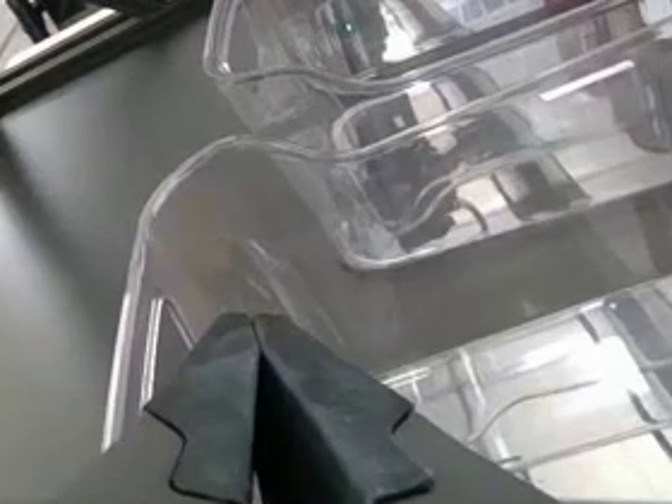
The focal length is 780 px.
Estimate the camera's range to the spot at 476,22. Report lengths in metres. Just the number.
0.453
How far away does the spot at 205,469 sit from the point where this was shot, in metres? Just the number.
0.063
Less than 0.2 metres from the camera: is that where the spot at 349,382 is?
yes
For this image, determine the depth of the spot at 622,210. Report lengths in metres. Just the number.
0.302
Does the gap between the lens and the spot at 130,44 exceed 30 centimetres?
yes
